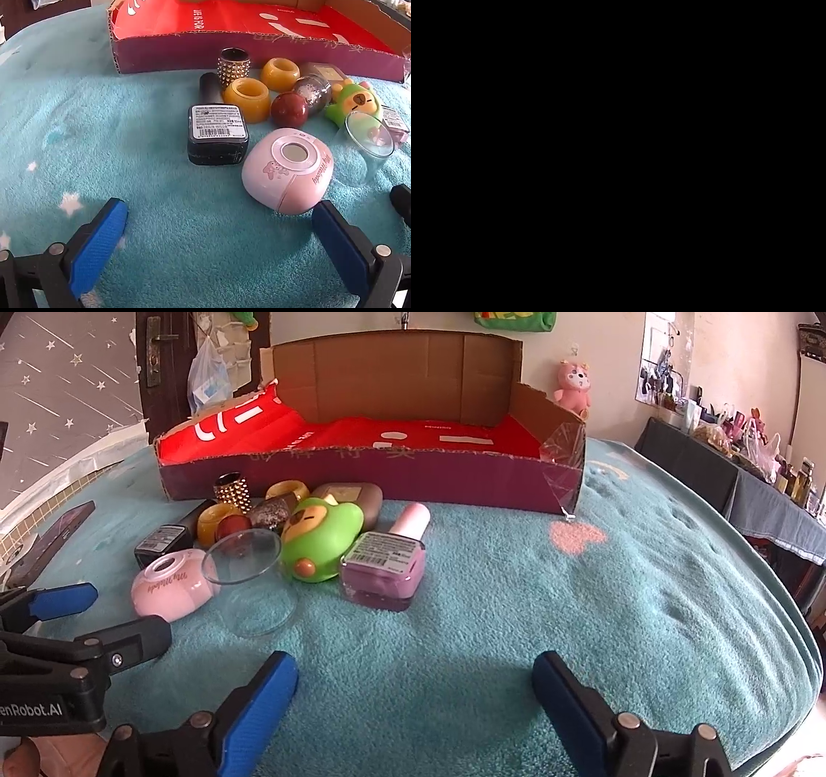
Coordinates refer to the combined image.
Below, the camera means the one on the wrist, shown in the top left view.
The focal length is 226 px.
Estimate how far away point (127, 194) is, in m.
0.11
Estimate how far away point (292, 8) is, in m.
0.39
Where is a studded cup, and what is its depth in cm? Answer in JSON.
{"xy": [234, 65], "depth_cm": 16.4}
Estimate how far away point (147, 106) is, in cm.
16.3
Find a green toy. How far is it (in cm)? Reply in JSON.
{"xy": [355, 103], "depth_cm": 14.1}
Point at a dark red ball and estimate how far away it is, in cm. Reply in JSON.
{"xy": [289, 110], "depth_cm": 14.4}
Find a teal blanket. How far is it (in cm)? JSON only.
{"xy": [155, 247], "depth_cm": 9.5}
